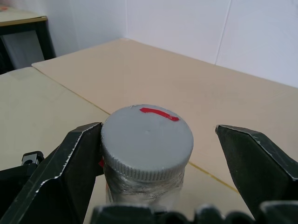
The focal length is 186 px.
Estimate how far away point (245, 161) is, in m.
0.075
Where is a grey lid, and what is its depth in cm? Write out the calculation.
Location: (146, 140)
Edges: (102, 142), (193, 142)
Size in the image = 193 - 102 = 91 px
Physical size: about 4.2 cm
Distance = focal length * physical size / size in the image = 186 * 4.2 / 91 = 8.6 cm
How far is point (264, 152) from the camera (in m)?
0.065
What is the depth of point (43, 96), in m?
0.434
